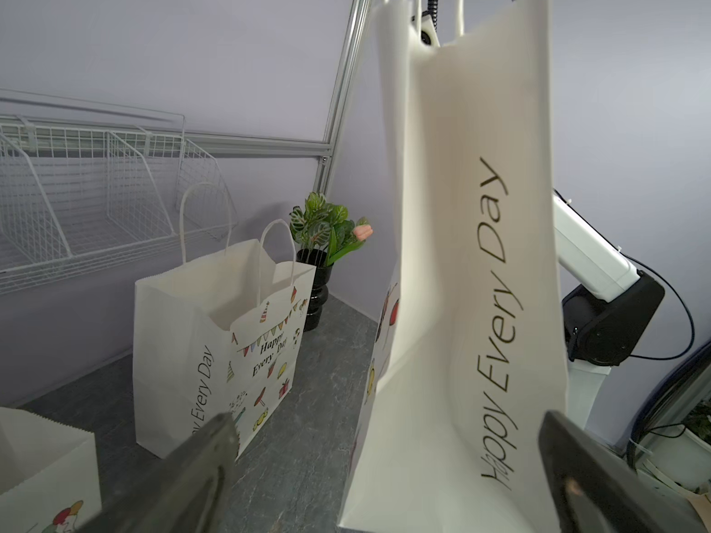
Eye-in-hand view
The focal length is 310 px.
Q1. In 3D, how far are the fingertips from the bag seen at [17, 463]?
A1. 30.6 cm

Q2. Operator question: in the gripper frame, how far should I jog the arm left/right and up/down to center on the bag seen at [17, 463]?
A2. 26.3 cm left and 13.7 cm down

